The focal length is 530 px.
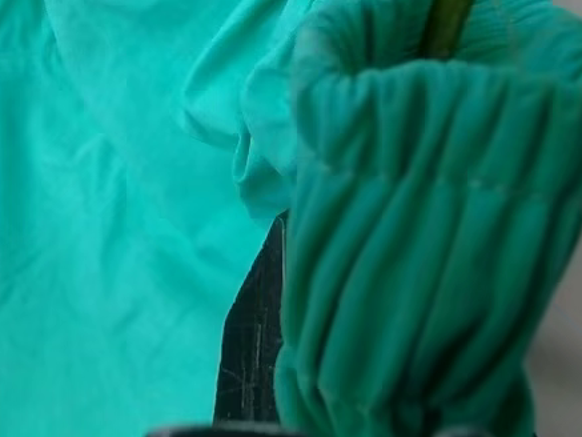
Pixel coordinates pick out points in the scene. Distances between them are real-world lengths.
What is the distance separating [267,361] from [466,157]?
4.0cm

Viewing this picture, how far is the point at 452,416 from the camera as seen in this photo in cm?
7.4

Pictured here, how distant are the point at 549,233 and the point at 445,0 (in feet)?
0.118

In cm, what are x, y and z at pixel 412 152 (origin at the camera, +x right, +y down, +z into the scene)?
(1.7, -0.9, 7.1)

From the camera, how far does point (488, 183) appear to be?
0.235ft

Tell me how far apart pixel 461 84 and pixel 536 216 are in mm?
21

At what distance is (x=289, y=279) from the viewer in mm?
71

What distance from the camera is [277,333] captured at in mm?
75

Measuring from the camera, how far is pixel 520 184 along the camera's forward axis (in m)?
0.071

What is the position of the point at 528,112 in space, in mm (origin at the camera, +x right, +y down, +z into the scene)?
(31, -14, 67)

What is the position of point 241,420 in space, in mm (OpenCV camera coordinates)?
(-7, 28, 74)

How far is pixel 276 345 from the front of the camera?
0.075m

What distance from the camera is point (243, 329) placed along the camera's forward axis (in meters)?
0.078

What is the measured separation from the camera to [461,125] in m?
0.070

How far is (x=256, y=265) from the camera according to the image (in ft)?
0.277

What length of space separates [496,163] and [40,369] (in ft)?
0.538

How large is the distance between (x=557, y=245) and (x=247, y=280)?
4.6 cm
